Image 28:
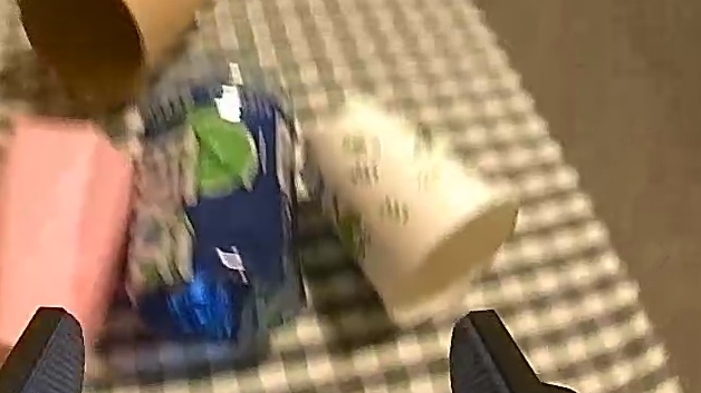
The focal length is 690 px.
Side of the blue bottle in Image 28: left.
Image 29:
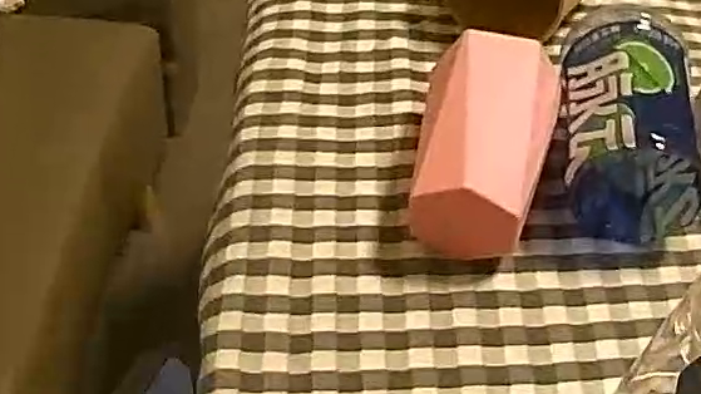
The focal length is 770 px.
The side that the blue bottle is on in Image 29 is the right.
